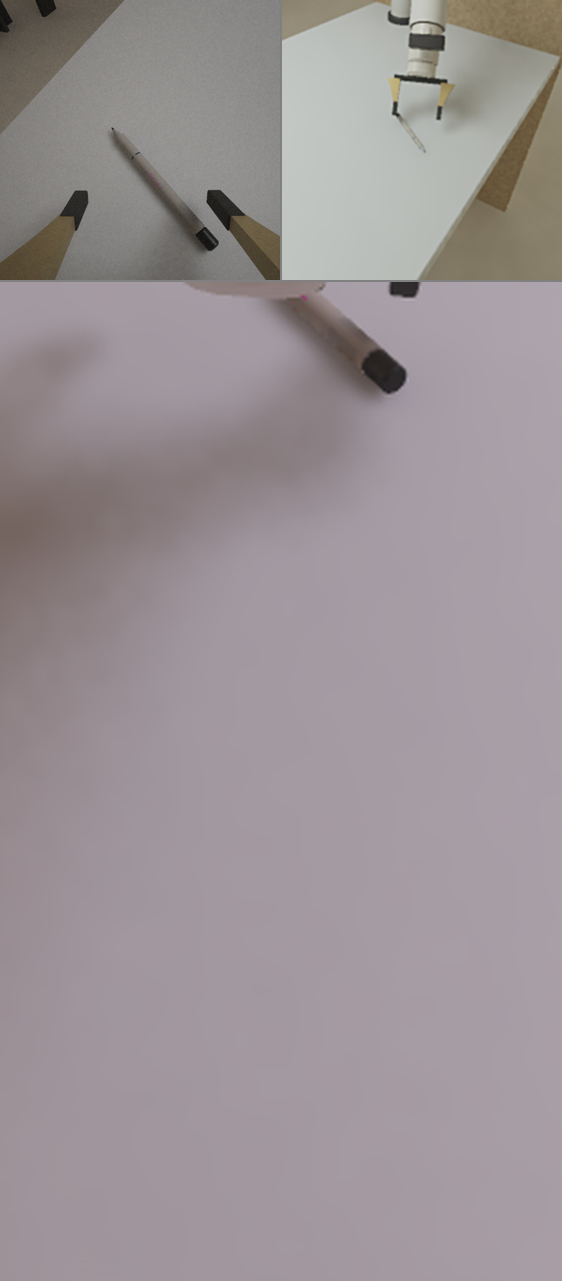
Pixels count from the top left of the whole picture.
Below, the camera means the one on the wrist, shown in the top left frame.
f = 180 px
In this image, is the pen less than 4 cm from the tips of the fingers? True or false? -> True.
